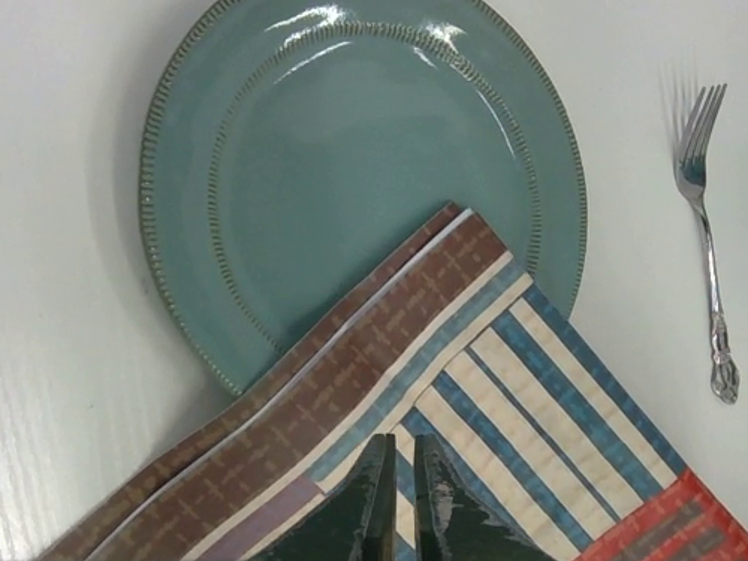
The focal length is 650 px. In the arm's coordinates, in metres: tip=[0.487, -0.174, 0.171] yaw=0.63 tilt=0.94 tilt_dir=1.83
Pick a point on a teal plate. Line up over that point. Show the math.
Teal plate: at (356, 111)
Spot straight below the gripper: (261, 395)
Offset right in the image ≈ 0.046 m
Offset up in the image ≈ 0.127 m
Image right, in the arm's axes = (cos(yaw), sin(yaw)) = (cos(0.63), sin(0.63)) = (0.808, 0.589)
Image up, in the arm's axes = (-sin(yaw), cos(yaw)) = (-0.589, 0.808)
Move = offset right × image right + offset up × image up = 0.046 × (0.808, 0.589) + 0.127 × (-0.589, 0.808) = (-0.038, 0.130) m
New position = tip + move = (0.487, -0.174) + (-0.038, 0.130) = (0.449, -0.044) m
Length of the move = √((-0.038)² + 0.130²) = 0.135 m
Lined up before the move (within 0.02 m)? 0.135 ≥ 0.02, so no
